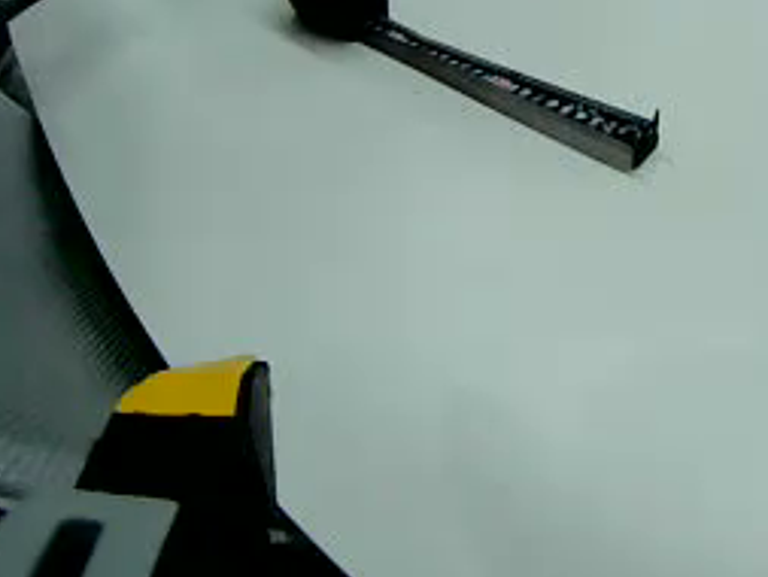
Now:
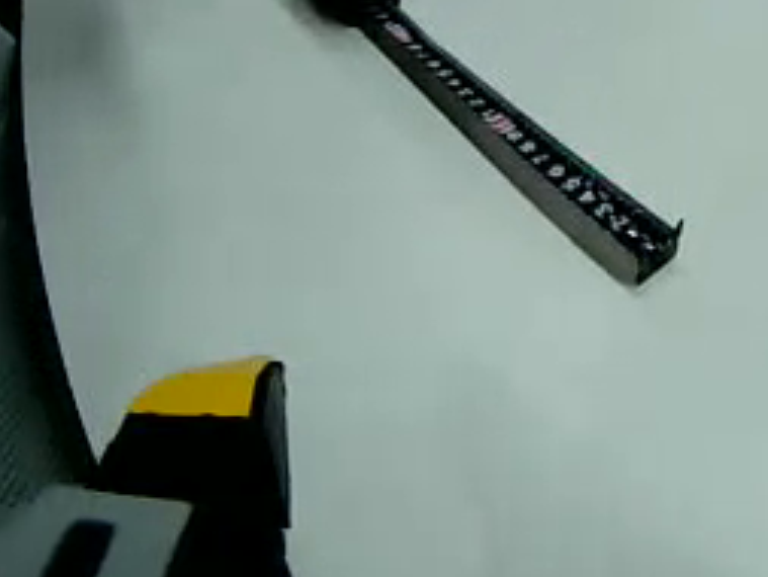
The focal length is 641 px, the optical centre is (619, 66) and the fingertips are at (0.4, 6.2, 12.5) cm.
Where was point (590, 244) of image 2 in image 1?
[589, 148]
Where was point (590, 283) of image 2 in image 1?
[591, 177]
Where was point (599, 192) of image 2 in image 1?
[589, 110]
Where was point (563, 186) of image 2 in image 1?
[560, 112]
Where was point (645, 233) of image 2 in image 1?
[633, 128]
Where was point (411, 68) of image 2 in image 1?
[414, 60]
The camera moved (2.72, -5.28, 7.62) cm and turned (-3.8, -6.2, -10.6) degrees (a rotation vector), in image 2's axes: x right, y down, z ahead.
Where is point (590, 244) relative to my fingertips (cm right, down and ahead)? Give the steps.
In image 1: (589, 148)
Lens distortion: small
Corrected for the turn = (589, 148) rotated by (3.8, 6.2, 10.6) degrees = (647, 105)
Disparity in y = 105 - 244 = -139 px
Pixels from centre = 105 - 66 = 39 px
Depth = (focal length * move down - pixels from centre * move ahead) / disparity = (641 * (-5.28) - 39 * 7.62) / (-139) = (-3384.48 - 297.18) / (-139) = -3681.66 / (-139) = 26.5 cm
Right of the camera: about -1.2 cm
Down from the camera: about 7.6 cm
From the fingertips = (right, down, depth) - fingertips = (-1.2, 7.6, 26.5) - (0.4, 6.2, 12.5) = (-1.6, 1.4, 14.0) cm
Between the fingers? no
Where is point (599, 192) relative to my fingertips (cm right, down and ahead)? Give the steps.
In image 1: (589, 110)
Lens distortion: small
Corrected for the turn = (589, 110) rotated by (3.8, 6.2, 10.6) degrees = (654, 68)
Disparity in y = 68 - 192 = -124 px
Pixels from centre = 68 - 66 = 2 px
Depth = (focal length * move down - pixels from centre * move ahead) / disparity = (641 * (-5.28) - 2 * 7.62) / (-124) = (-3384.48 - 15.24) / (-124) = -3399.72 / (-124) = 27.4 cm
Right of the camera = (x - centre x) * depth / focal length = (599 - 619) * 27.4 / 641 = -0.9 cm
Down from the camera = (y - centre y) * depth / focal length = (192 - 66) * 27.4 / 641 = 5.4 cm
From the fingertips = (right, down, depth) - fingertips = (-0.9, 5.4, 27.4) - (0.4, 6.2, 12.5) = (-1.3, -0.8, 14.9) cm
Between the fingers? no
